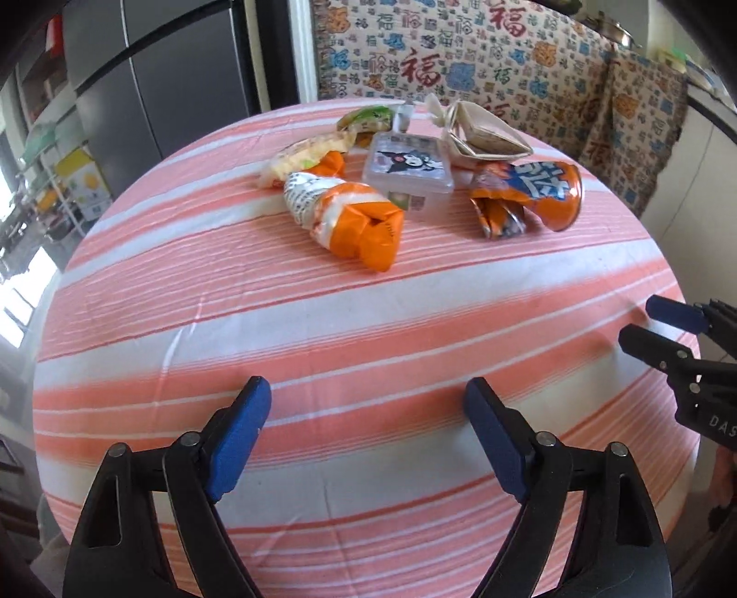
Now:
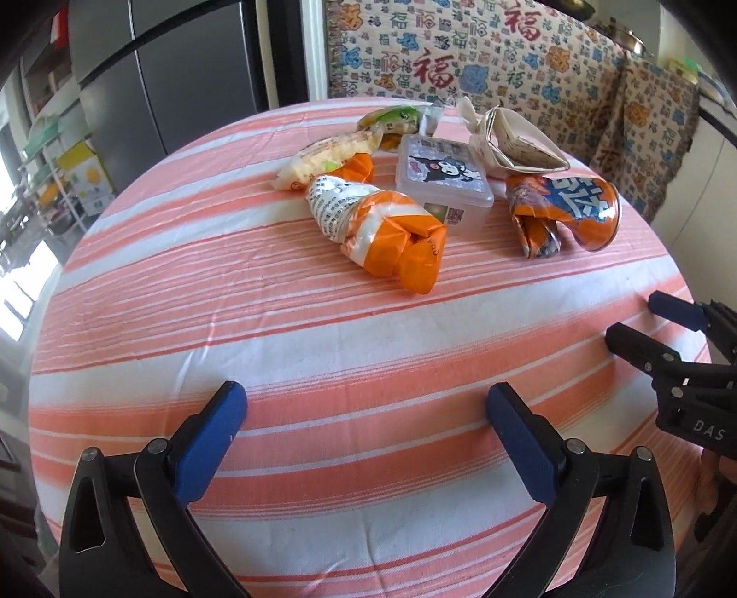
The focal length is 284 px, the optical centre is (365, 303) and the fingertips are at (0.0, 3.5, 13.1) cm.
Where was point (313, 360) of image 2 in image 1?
[283, 331]
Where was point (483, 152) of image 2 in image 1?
[448, 143]
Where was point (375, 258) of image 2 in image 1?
[338, 241]
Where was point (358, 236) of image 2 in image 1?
[323, 222]
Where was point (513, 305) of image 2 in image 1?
[472, 282]
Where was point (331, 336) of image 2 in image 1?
[300, 311]
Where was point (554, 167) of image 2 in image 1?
[516, 153]
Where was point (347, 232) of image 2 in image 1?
[314, 220]
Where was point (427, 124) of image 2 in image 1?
[400, 121]
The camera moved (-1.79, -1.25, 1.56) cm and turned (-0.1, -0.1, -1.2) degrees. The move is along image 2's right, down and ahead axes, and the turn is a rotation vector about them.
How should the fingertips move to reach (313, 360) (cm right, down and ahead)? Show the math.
Same point in image 1: (283, 331)
Lens distortion: small
Corrected for the turn = (283, 331) rotated by (0.1, 0.1, 1.2) degrees = (283, 329)
Disparity in y = 329 − 360 = -31 px
Pixels from centre = 329 − 303 = 26 px
Depth = (focal length × move down − pixels from centre × move ahead) / disparity = (284 × (-1.25) − 26 × 1.56) / (-31) = (-355 − 40.56) / (-31) = -395.56 / (-31) = 12.8 cm
Right of the camera = (x − centre x) × depth / focal length = (313 − 365) × 12.8 / 284 = -2.3 cm
Down from the camera = (y − centre y) × depth / focal length = (360 − 303) × 12.8 / 284 = 2.6 cm
Offset = (right, down, depth) − fingertips = (-2.3, 2.6, 12.8) − (0.0, 3.5, 13.1) = (-2.3, -0.9, -0.3) cm
Would closing now pinch that exact spot? maybe
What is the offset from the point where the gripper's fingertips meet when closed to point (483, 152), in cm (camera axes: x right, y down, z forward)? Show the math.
Same point in image 1: (448, 143)
Lens distortion: too large to triangulate
Estimated depth ≈ 16.7 cm
Right of the camera ≈ 8.3 cm
Down from the camera ≈ -10.7 cm
Offset = (right, down, depth) − fingertips = (8.3, -10.7, 16.7) − (0.0, 3.5, 13.1) = (8.3, -14.2, 3.6) cm
Would closing now pinch that exact spot? no
